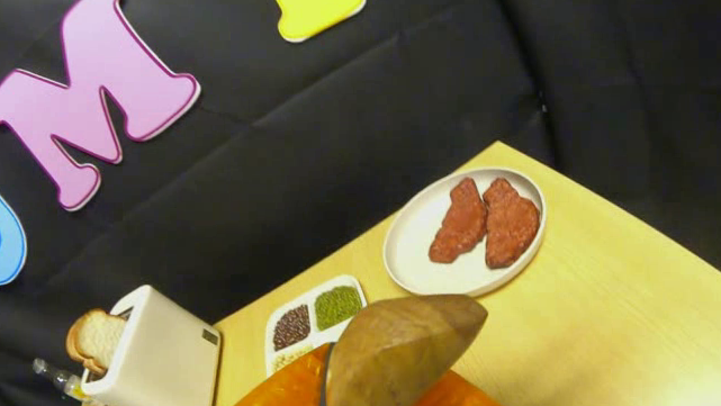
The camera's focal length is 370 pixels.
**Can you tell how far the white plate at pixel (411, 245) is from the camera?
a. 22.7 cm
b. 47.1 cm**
b

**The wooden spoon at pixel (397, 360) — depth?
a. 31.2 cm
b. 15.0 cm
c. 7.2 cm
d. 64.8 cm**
c

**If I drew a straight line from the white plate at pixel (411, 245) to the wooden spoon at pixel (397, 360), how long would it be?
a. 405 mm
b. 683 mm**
a

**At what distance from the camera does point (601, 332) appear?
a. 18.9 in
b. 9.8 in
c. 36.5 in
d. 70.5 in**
b

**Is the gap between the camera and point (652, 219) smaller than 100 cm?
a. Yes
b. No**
a

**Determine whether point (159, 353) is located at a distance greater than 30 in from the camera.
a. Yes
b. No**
b

